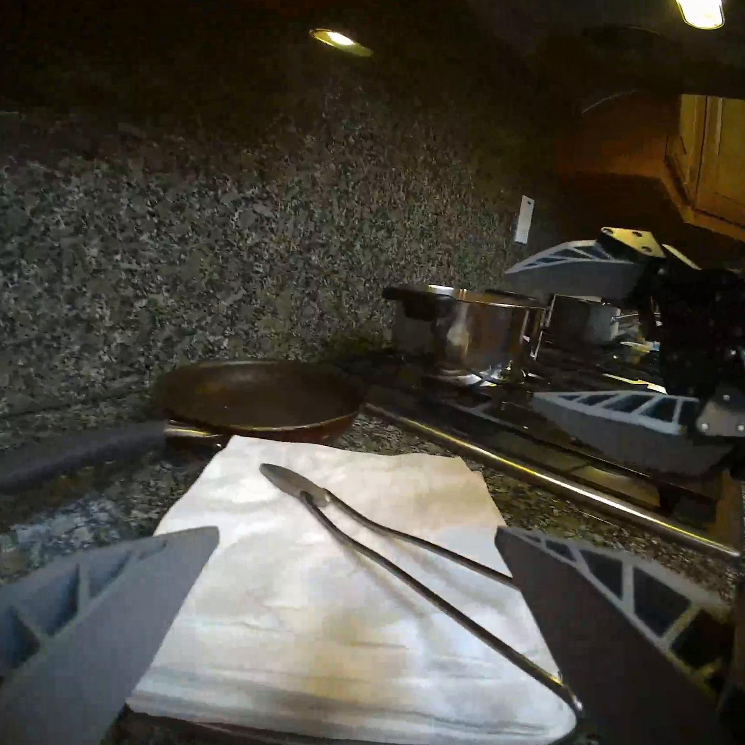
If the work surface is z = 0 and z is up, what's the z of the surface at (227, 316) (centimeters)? approximately 8.3 cm
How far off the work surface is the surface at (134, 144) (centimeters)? approximately 26.7 cm
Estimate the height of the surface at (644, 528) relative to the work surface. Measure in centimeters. approximately 0.0 cm
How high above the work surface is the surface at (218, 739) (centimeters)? approximately 0.0 cm
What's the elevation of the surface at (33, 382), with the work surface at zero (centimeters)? approximately 3.2 cm
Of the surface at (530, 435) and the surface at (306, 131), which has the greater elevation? the surface at (306, 131)
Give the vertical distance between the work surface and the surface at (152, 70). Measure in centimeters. approximately 34.7 cm
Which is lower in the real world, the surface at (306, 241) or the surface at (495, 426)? the surface at (495, 426)
